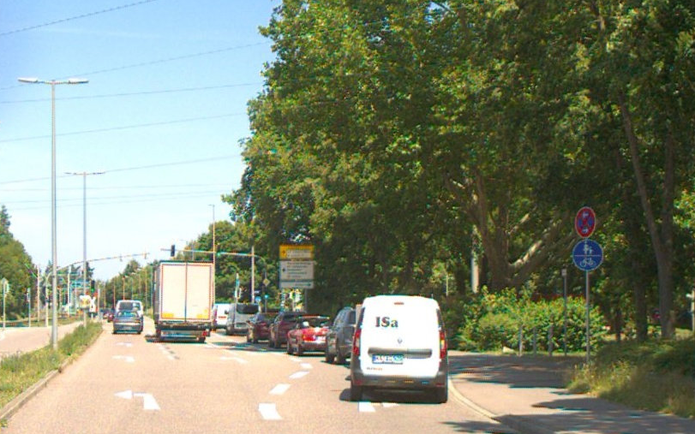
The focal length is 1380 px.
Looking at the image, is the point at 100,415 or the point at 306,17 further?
the point at 306,17

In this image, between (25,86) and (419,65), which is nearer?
(25,86)

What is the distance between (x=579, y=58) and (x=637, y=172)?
340 cm

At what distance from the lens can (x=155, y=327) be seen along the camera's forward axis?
7395 cm

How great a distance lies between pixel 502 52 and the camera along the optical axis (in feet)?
118

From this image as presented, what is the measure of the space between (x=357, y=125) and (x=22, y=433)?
34.8 m

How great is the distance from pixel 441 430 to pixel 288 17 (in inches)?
1367

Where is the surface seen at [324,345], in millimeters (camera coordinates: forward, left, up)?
(48600, 804, -4294)

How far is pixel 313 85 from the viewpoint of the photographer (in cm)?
5300

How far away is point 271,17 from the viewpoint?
52018 mm

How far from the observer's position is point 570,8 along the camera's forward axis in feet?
122

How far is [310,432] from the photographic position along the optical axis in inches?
715

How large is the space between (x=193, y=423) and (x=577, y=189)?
22.8 m

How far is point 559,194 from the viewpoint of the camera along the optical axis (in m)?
40.2

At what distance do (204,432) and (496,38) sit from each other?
68.9 ft

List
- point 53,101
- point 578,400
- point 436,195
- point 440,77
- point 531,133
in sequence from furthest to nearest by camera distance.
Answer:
point 436,195, point 440,77, point 53,101, point 531,133, point 578,400

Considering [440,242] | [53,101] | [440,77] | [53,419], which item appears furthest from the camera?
[440,242]

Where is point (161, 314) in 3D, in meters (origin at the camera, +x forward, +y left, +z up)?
(64.85, 8.74, -4.39)

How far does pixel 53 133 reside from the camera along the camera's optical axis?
4558 centimetres

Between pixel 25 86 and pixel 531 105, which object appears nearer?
pixel 531 105

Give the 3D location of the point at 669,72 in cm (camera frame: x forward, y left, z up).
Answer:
(2103, -465, 198)

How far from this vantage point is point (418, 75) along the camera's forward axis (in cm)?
5891

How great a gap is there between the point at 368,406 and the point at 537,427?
4.92 meters
